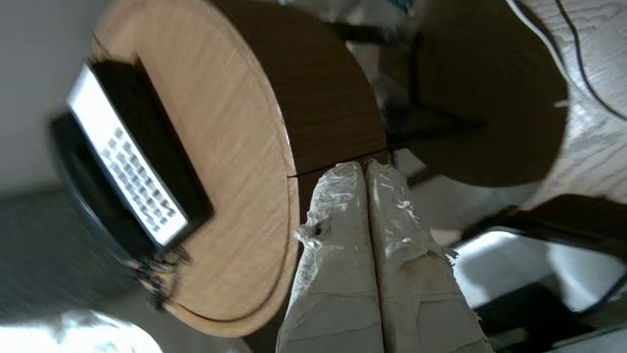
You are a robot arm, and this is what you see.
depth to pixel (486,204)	91 cm.
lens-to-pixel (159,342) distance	86 cm.
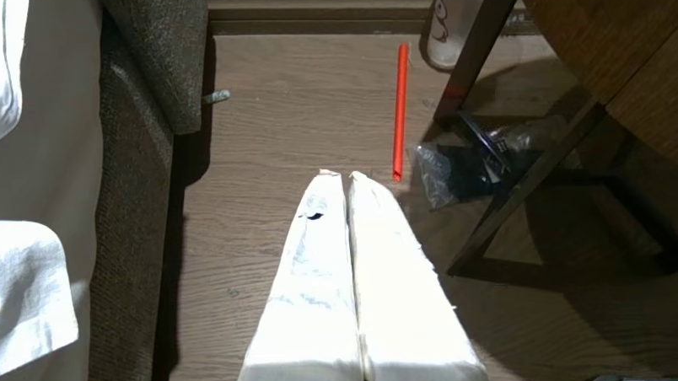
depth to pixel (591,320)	73 cm.
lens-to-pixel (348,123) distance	82 cm.
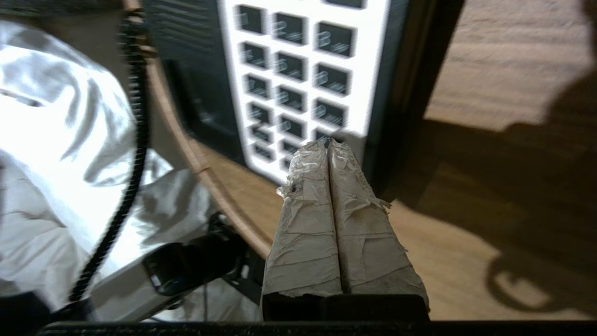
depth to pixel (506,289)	16 cm.
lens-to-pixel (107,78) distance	49 cm.
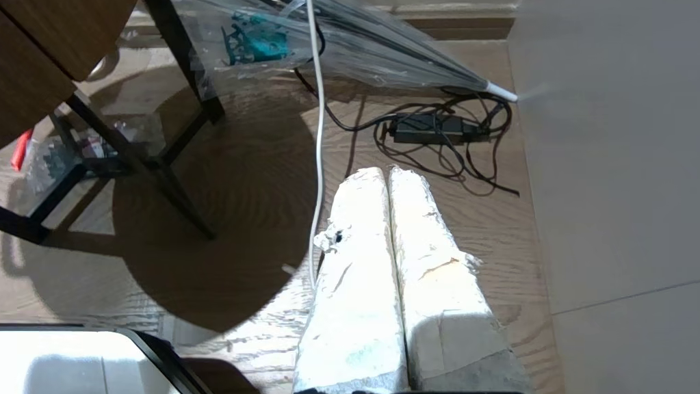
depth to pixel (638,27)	42 cm.
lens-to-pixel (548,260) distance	64 cm.
